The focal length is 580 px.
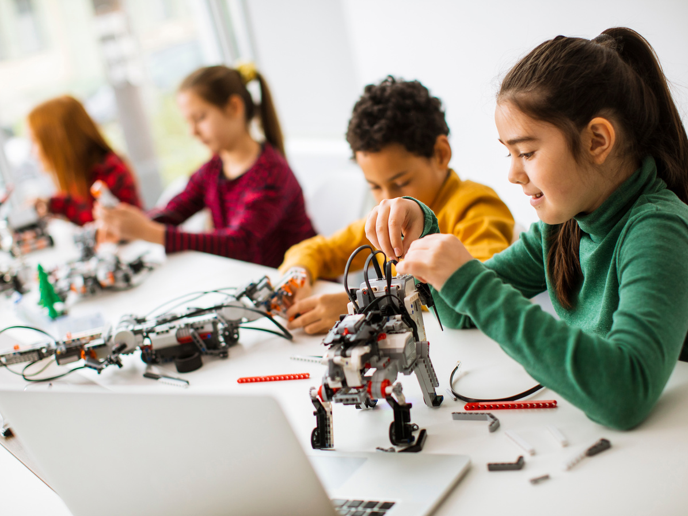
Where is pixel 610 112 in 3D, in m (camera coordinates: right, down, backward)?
(0.41, -0.22, -0.90)

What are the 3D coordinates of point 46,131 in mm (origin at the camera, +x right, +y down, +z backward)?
(-1266, -541, -2447)

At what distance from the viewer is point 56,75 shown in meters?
3.62

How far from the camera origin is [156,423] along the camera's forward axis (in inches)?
24.6

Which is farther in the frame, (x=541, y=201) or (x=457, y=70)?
(x=457, y=70)

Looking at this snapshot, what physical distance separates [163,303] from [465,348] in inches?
33.9

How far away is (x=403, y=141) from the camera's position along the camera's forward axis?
147 centimetres

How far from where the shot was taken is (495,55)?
86.3 inches

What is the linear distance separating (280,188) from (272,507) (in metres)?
1.54

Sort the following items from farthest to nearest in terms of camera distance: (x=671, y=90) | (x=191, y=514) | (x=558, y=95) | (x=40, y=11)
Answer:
(x=40, y=11) → (x=671, y=90) → (x=558, y=95) → (x=191, y=514)

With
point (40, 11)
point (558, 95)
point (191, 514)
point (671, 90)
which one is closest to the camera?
point (191, 514)

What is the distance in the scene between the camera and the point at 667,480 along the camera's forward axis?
0.68 meters

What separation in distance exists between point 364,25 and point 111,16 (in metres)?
1.84

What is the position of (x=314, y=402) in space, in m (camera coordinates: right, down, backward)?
(-0.04, 0.21, -0.82)

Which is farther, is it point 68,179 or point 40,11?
point 40,11

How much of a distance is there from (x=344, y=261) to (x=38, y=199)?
1581 millimetres

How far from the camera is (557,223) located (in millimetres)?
1037

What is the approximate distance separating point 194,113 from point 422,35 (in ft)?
3.40

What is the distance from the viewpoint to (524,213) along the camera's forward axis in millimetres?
2272

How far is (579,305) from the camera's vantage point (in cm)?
105

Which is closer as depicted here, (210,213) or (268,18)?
(210,213)

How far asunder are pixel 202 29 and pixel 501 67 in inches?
136

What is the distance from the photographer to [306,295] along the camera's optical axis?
1.41 metres
